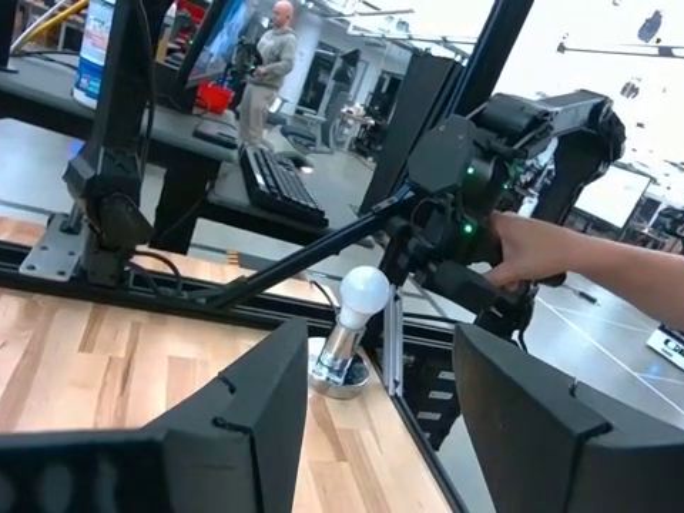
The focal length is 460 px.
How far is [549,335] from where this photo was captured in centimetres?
360.5

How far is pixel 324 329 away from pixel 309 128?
4.29 m

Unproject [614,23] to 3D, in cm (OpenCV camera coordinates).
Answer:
(253.0, -216.1, 423.9)

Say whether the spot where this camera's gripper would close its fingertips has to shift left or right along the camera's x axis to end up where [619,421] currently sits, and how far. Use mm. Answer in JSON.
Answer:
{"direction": "right", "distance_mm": 27}

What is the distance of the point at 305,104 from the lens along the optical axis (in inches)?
188.34

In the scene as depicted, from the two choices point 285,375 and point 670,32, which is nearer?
point 285,375

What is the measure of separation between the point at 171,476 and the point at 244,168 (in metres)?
1.05

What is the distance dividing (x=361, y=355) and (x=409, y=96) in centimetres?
321.0

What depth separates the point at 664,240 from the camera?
433.2 cm

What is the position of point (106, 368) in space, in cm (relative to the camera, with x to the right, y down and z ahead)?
(-23.2, 11.0, 45.1)

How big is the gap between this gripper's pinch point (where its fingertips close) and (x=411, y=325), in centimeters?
65.6

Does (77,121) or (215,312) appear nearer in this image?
(215,312)

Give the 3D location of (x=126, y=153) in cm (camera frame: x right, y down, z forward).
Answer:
(-23.3, -11.2, 49.8)

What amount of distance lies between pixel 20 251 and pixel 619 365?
407.0cm

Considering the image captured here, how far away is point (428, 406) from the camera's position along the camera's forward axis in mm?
756

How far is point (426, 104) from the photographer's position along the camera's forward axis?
3.42 metres

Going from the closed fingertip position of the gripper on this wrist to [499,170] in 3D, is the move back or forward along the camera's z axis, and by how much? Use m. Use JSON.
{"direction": "forward", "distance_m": 0.310}

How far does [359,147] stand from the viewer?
4.70 meters

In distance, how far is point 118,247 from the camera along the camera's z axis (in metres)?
0.54

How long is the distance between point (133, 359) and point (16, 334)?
110 millimetres

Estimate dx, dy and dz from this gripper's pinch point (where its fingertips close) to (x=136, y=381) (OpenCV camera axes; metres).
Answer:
(-0.213, 0.102, 0.341)

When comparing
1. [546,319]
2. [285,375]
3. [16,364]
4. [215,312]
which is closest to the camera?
[285,375]

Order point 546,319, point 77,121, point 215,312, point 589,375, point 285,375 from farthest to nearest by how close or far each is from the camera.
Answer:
1. point 546,319
2. point 589,375
3. point 77,121
4. point 215,312
5. point 285,375

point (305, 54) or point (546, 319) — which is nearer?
point (546, 319)

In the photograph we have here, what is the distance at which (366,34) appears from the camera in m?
4.56

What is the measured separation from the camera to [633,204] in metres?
4.16

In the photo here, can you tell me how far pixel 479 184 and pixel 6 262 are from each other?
52.0 centimetres
